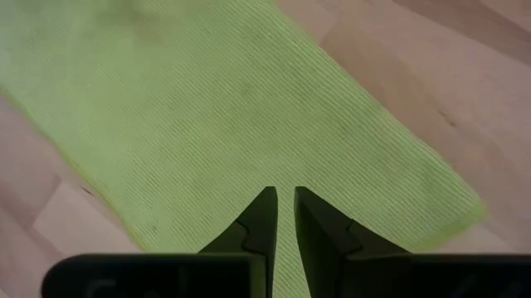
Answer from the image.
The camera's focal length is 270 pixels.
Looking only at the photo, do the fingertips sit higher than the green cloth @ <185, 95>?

No.

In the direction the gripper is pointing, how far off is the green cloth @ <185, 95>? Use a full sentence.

Depth-wise, along the approach, the green cloth @ <185, 95> lies in front of the fingers by 75 mm.

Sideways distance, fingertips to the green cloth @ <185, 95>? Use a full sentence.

Lining my fingers up with the green cloth @ <185, 95> takes a sideways move of 60 mm to the left.

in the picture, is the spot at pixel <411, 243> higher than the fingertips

No.

